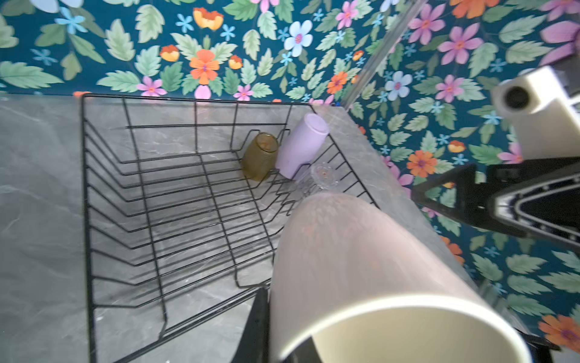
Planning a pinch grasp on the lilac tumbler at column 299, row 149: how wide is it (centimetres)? The real-world width of the lilac tumbler at column 299, row 149 is close to 7.0 cm.
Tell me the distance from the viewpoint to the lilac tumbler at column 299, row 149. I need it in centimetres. The lilac tumbler at column 299, row 149 lies at roughly 42.4 cm from the camera.
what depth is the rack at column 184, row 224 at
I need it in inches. In this image, the depth of the rack at column 184, row 224 is roughly 14.3 in.
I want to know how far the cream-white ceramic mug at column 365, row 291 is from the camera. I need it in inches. From the viewpoint of this photo, the cream-white ceramic mug at column 365, row 291 is 2.1 in away.
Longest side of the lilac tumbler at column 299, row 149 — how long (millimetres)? Physically, the lilac tumbler at column 299, row 149 is about 144 mm in length.
